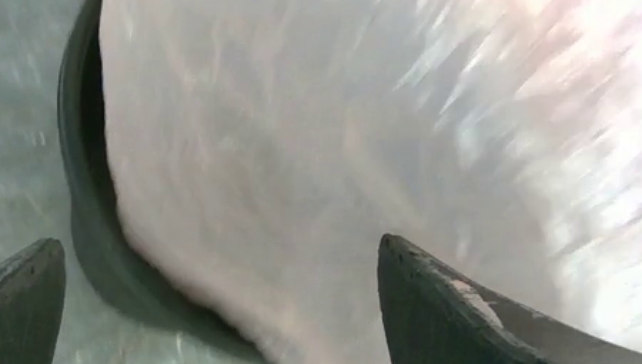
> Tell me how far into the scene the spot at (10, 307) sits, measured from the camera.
10.4 cm
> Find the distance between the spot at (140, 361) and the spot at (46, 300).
38.3 cm
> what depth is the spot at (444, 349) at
10.8 cm
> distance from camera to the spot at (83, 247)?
47.5 cm
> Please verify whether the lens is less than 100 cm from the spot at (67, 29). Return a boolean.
true
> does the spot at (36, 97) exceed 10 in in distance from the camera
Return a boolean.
true
